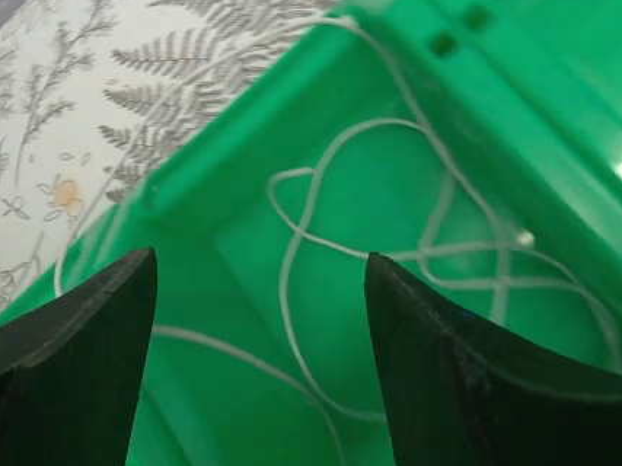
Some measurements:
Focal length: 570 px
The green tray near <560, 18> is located 14.0 cm from the end effector's fingertips.
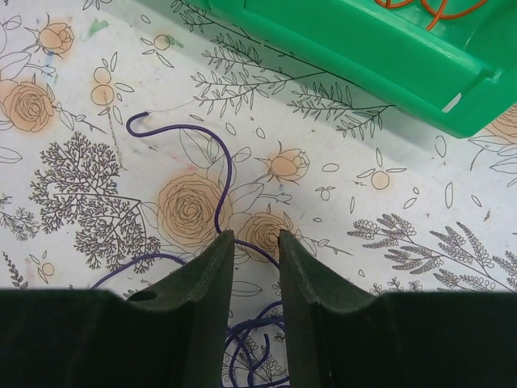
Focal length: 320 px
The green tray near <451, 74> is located 10.2 cm from the end effector's fingertips.
